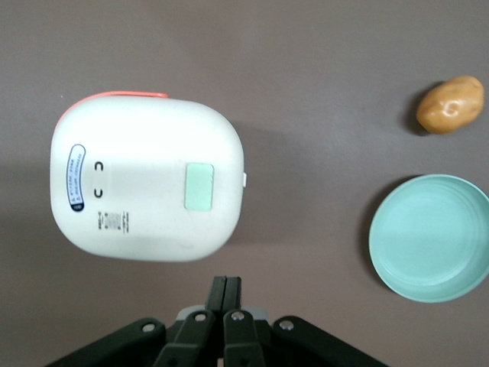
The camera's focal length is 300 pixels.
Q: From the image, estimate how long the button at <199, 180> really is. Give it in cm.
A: 4.4 centimetres
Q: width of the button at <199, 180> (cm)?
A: 2.4 centimetres
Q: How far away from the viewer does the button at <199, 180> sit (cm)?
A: 27.2 centimetres
